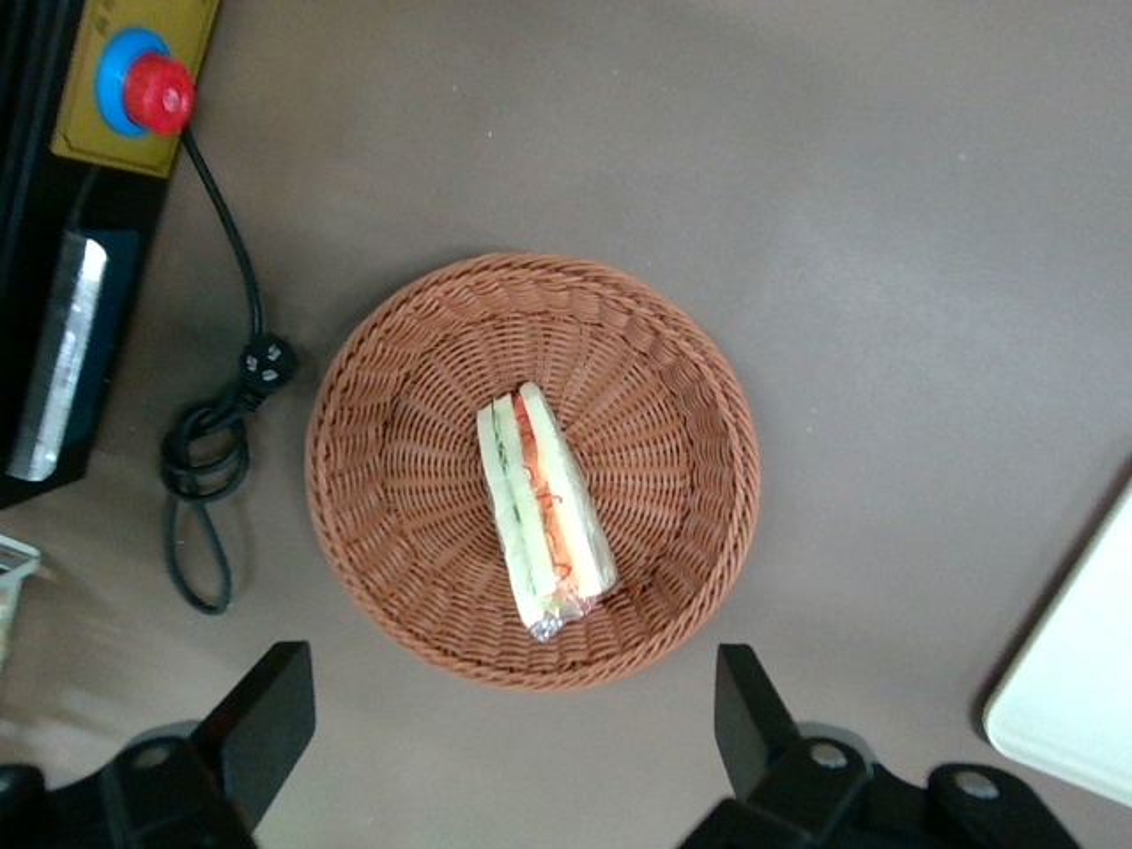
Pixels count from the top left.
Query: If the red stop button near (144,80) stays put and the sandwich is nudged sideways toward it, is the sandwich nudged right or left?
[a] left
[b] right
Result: a
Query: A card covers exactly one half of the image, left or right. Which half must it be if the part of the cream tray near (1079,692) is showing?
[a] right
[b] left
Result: b
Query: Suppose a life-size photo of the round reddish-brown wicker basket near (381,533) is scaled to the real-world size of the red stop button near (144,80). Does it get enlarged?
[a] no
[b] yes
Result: a
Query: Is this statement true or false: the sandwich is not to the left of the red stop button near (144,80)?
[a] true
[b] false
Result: a
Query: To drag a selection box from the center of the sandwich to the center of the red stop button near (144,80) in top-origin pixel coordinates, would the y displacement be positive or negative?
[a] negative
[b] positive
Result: a
